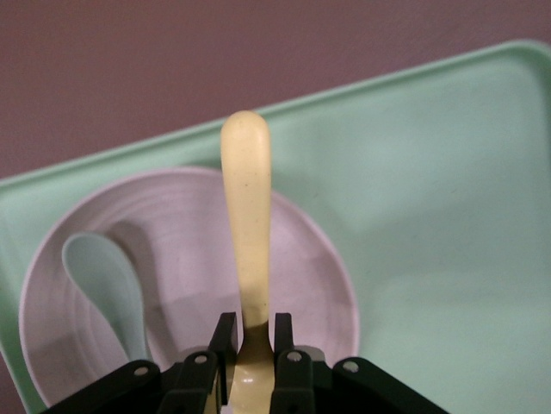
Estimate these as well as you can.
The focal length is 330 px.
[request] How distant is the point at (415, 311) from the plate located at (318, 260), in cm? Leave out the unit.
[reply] 7.6
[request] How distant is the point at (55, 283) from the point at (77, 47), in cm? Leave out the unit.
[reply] 14.2
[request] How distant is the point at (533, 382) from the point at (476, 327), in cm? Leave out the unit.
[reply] 5.7
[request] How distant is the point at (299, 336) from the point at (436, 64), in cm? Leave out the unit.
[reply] 18.7
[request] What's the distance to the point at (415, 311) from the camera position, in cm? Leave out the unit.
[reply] 21.8
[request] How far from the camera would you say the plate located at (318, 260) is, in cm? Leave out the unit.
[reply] 20.6
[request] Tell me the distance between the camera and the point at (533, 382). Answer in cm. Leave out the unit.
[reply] 22.5
